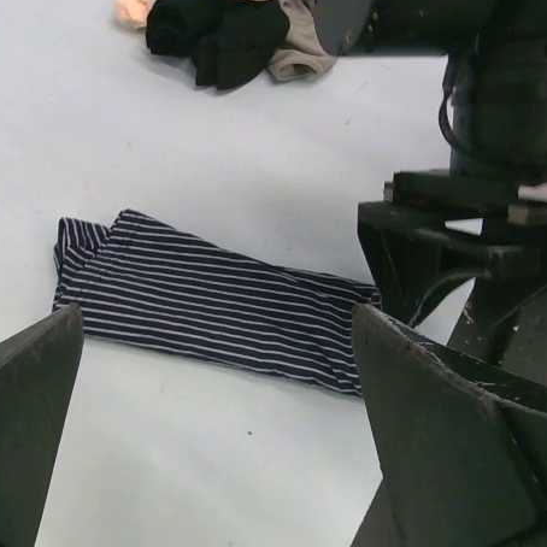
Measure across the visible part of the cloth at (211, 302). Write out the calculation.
Real span ≈ 8.3 cm
Opposite edges: (198, 359), (223, 250)
Span in pixels = √((223 - 198)² + (359 - 250)²) = 112 px
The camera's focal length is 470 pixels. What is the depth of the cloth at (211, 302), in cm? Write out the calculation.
Distance = focal length × real span / span in pixels = 470 × 8.3 / 112 = 34.8 cm
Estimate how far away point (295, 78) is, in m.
0.498
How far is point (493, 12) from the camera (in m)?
0.192
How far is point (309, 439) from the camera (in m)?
0.303
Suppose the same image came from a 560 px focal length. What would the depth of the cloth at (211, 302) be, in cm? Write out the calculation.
Distance = focal length × real span / span in pixels = 560 × 8.3 / 112 = 41.5 cm
